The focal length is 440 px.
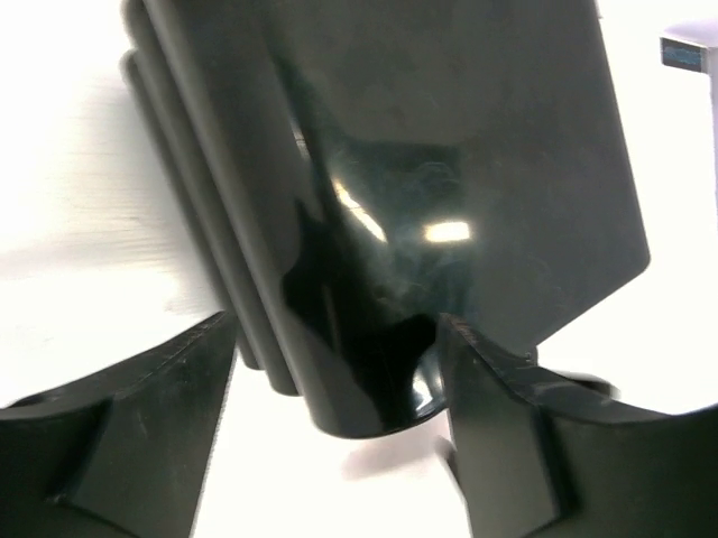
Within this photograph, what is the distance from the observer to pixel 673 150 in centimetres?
54.6

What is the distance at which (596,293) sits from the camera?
0.191 metres

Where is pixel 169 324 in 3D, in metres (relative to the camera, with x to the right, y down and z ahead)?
(-0.117, 0.033, 0.283)

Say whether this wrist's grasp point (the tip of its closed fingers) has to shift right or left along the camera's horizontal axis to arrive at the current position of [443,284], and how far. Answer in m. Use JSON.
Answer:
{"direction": "right", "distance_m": 0.037}

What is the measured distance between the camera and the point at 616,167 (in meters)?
0.199

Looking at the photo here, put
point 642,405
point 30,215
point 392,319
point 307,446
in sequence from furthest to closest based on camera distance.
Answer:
point 642,405 > point 307,446 > point 30,215 > point 392,319

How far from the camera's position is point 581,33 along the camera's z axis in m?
0.189

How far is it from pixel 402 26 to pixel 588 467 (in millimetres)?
141

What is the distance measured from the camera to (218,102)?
0.446 ft

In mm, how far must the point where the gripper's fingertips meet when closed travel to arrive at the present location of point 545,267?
88

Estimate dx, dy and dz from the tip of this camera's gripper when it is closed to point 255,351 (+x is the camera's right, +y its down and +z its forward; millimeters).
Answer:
(-41, 21, 65)

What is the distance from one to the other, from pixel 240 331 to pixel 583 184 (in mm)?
186

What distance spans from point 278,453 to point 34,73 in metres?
0.284

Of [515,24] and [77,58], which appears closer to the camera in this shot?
[515,24]

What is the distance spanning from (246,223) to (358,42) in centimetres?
6.9

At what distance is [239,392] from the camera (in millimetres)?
305

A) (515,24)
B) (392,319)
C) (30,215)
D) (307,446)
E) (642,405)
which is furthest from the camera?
(642,405)

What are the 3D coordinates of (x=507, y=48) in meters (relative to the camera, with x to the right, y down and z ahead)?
(0.060, -0.086, 0.167)

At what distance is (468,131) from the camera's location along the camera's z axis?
0.157 m

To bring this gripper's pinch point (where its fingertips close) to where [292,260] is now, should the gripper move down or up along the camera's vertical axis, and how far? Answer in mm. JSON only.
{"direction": "up", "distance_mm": 21}

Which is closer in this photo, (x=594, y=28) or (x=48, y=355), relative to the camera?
(x=594, y=28)

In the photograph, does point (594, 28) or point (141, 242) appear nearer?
point (594, 28)

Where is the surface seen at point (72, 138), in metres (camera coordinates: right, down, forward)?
(-0.163, -0.079, 0.255)

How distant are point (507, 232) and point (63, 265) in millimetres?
244

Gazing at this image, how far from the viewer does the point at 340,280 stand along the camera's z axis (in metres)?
0.138

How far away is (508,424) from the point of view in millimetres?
84

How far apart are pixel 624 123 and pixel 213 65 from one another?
51.9 centimetres
